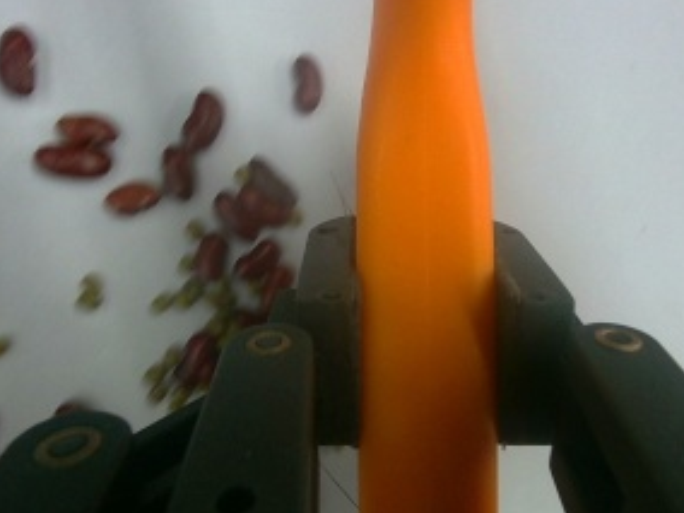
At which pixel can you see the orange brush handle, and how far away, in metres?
[429, 278], 0.070 metres

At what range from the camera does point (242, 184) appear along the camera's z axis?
0.156 metres

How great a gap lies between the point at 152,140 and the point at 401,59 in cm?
9.6

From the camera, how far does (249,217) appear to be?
156mm

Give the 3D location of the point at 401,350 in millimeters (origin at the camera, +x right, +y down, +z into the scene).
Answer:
(8, 12, 69)

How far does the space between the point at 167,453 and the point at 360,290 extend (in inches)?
1.27

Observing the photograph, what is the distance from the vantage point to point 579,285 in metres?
0.209

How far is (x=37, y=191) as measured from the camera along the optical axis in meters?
0.135

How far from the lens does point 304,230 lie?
0.534 feet

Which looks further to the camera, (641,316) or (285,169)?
(641,316)

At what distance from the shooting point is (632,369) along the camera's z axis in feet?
0.198

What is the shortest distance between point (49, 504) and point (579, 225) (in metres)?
0.207

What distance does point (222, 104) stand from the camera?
155 mm

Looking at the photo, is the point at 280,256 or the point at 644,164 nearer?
the point at 280,256

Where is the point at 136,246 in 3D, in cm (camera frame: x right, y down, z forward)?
(-5.5, -0.3, 14.3)

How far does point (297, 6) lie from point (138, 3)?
0.153 ft

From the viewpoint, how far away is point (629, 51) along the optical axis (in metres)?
0.231

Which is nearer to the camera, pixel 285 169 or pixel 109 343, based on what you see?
pixel 109 343
